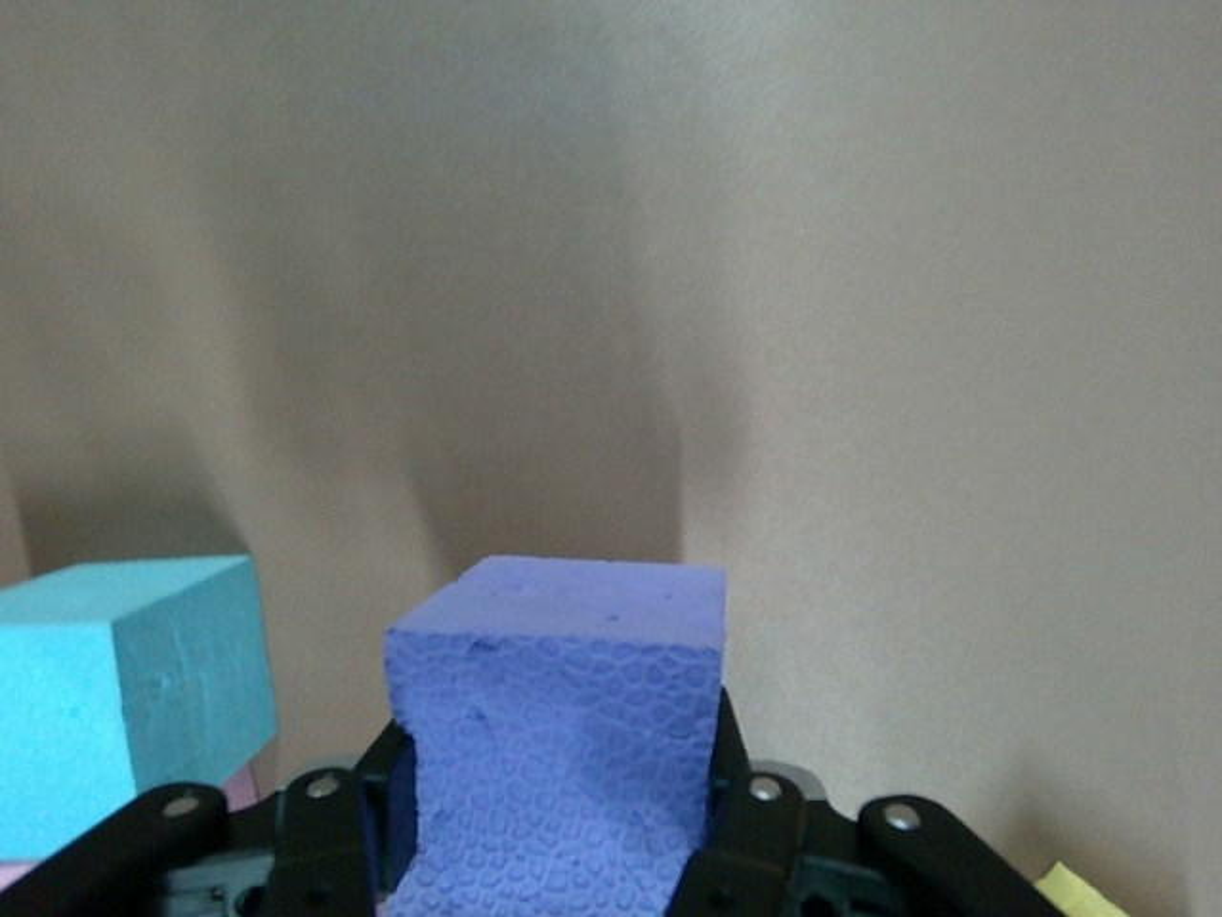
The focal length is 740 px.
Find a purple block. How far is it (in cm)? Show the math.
Location: (554, 682)
Opposite edges: (415, 737), (713, 737)
Size in pixels = 713 − 415 = 298 px
Physical size ≈ 5.2 cm
Depth = focal length × physical size / size in pixels = 740 × 5.2 / 298 = 12.9 cm
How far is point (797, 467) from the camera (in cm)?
21.5
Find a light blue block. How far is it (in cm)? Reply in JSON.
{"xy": [134, 660], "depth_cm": 17.6}
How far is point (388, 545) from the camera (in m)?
0.225
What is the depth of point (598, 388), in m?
0.215
